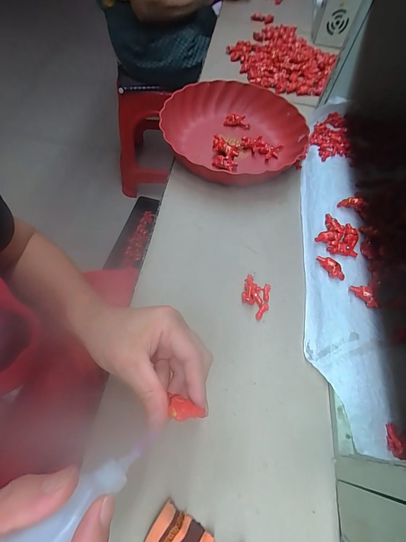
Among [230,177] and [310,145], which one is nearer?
[230,177]

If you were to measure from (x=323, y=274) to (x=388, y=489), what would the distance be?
227mm

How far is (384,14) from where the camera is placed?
1.190 feet

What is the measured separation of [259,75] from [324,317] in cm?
53.8

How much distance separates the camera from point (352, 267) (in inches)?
14.55

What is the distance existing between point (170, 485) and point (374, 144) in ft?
1.890

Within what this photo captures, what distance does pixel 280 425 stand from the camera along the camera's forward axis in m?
0.287

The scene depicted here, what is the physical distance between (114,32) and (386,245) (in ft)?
3.346

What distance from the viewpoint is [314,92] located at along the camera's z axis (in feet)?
1.893

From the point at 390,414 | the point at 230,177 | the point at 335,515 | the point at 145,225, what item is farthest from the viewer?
the point at 145,225

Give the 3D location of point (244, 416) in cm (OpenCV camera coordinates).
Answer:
(4.4, 15.4, 28.8)

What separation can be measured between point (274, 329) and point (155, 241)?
19.9cm

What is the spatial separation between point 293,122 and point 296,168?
84 mm

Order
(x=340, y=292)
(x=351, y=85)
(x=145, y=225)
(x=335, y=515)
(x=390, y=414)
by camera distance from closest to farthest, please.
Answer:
(x=335, y=515), (x=390, y=414), (x=340, y=292), (x=351, y=85), (x=145, y=225)

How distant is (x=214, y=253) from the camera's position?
0.383 m

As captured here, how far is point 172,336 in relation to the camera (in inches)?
8.38

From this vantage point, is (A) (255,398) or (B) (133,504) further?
(A) (255,398)

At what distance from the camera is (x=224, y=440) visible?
27.8 cm

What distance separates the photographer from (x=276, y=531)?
0.244m

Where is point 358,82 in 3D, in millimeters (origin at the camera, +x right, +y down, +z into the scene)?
(259, -313, 451)

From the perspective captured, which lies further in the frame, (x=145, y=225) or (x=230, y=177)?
(x=145, y=225)

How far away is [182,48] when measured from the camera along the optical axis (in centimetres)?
82.3

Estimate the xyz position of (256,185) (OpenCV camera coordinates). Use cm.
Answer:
(8.6, -13.8, 43.9)
